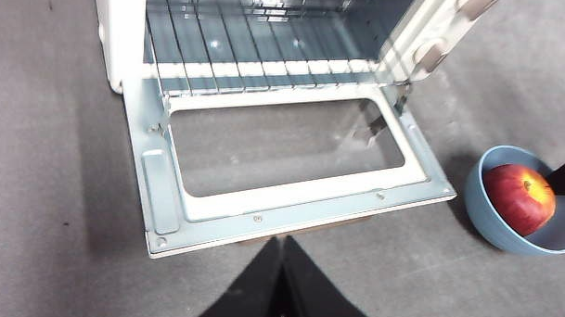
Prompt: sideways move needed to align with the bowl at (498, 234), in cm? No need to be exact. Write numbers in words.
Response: Right: twenty-one centimetres

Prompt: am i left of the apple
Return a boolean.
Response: True

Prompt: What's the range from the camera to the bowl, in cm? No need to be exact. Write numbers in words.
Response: Forty-two centimetres

